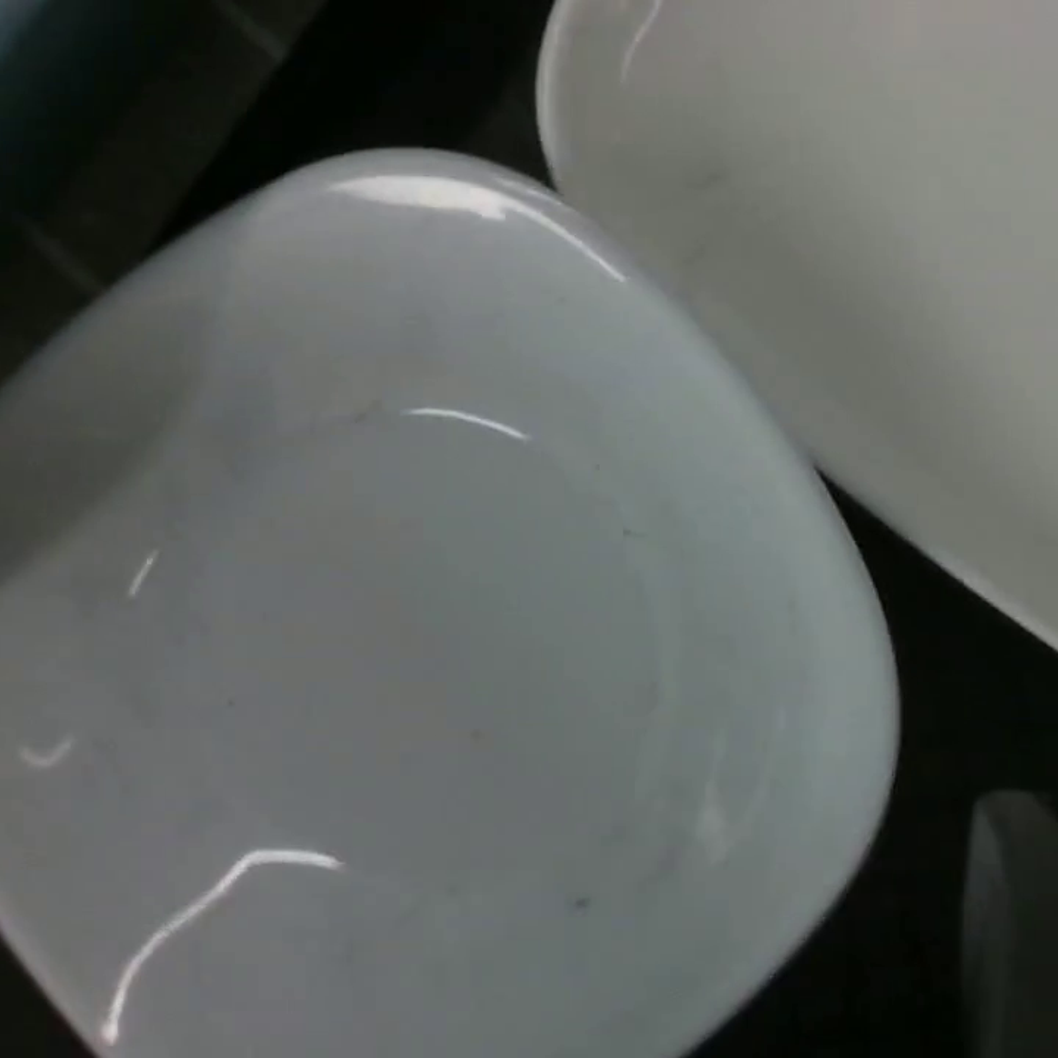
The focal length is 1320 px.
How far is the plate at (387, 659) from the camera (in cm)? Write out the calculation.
Actual span: about 12.0 cm
Opposite edges: (25, 963), (750, 393)
Span in pixels = sqrt((750 - 25)^2 + (963 - 393)^2) = 922 px
Depth = focal length * actual span / span in pixels = 1320 * 12.0 / 922 = 17.2 cm
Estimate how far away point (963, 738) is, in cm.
18.8
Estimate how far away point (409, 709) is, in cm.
19.1
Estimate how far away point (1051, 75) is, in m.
0.18
